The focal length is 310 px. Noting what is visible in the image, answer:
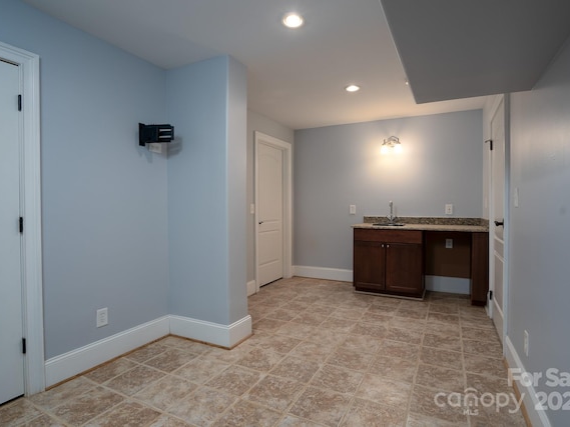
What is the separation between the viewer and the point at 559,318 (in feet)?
4.18

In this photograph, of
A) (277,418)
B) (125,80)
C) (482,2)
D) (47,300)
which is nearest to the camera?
(482,2)

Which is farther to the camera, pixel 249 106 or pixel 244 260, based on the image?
pixel 249 106

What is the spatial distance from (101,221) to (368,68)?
255 centimetres

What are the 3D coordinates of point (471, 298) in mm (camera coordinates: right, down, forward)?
(2159, 986, 3555)

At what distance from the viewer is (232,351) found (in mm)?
2528

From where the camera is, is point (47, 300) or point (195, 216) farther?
point (195, 216)

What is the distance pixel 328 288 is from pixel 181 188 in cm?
255

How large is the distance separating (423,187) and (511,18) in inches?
136

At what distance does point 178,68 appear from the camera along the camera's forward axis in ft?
9.14

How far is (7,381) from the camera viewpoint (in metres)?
1.88

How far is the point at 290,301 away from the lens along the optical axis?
3796 mm

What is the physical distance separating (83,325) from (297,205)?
136 inches

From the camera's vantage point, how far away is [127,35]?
7.48 ft

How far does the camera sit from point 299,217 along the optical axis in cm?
514

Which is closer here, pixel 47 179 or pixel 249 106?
pixel 47 179

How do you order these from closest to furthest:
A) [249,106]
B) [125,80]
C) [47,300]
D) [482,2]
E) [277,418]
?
[482,2] < [277,418] < [47,300] < [125,80] < [249,106]

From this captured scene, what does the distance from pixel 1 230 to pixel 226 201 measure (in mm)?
1402

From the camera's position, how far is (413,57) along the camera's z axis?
130 centimetres

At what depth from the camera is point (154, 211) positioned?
276cm

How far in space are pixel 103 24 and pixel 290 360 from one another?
2.74m

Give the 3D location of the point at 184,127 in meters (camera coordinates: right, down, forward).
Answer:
(-0.88, -0.76, 2.76)

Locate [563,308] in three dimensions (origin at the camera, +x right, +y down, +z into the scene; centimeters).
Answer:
(112, 38, 123)
